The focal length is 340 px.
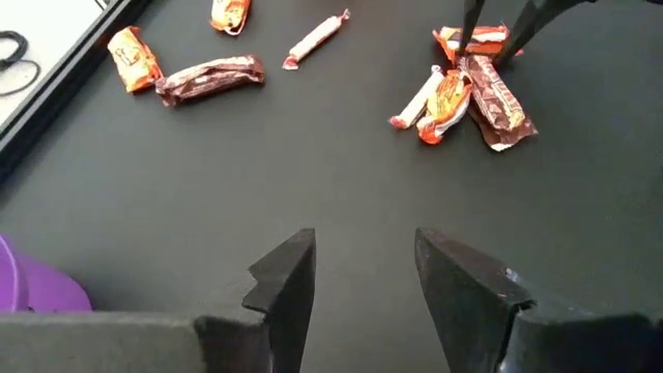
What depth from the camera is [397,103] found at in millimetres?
307

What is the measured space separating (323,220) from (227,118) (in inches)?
5.29

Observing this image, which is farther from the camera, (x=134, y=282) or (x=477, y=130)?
(x=477, y=130)

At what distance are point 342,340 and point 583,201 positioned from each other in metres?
0.213

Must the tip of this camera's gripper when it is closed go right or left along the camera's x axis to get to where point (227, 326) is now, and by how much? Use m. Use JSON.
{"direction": "left", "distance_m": 0.024}

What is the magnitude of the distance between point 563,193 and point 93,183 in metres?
0.387

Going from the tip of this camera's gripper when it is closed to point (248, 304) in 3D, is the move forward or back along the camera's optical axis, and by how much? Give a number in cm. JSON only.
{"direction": "back", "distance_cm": 4.9}

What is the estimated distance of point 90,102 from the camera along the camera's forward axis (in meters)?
0.323

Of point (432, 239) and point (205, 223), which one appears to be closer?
point (432, 239)

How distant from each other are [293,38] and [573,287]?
1.077 feet

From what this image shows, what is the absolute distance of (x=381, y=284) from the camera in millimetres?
240

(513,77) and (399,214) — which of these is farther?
(513,77)

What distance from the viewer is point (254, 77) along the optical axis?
0.314 meters

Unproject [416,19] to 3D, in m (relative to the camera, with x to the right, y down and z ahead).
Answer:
(0.087, -0.180, 0.352)

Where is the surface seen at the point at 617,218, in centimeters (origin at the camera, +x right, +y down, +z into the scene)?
(21.6, 2.2, 25.3)

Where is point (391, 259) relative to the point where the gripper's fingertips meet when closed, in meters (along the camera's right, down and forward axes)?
(0.032, 0.032, 0.137)

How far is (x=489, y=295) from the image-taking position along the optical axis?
2.53 inches

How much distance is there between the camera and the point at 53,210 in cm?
27.6

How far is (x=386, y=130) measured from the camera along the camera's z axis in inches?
11.62

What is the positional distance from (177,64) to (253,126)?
117 mm

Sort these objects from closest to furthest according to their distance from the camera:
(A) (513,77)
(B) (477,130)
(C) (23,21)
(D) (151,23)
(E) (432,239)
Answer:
1. (E) (432,239)
2. (B) (477,130)
3. (A) (513,77)
4. (D) (151,23)
5. (C) (23,21)

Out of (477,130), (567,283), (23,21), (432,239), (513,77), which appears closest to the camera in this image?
(432,239)

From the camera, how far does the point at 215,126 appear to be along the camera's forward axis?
1.000ft

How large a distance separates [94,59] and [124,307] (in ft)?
0.842

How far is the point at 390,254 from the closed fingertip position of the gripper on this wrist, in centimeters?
14.6

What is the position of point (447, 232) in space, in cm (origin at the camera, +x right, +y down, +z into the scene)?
(8.6, 3.3, 25.4)

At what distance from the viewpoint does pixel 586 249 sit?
24.3cm
